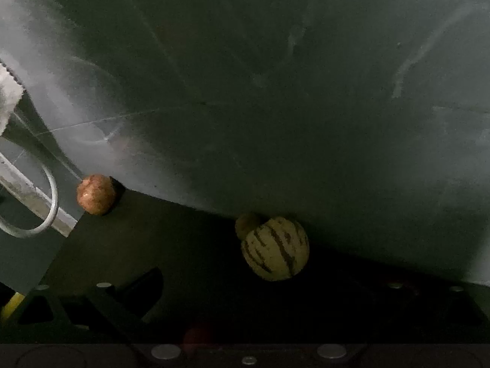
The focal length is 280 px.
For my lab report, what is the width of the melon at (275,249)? 0.049 metres.
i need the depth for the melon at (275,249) 0.199 metres.
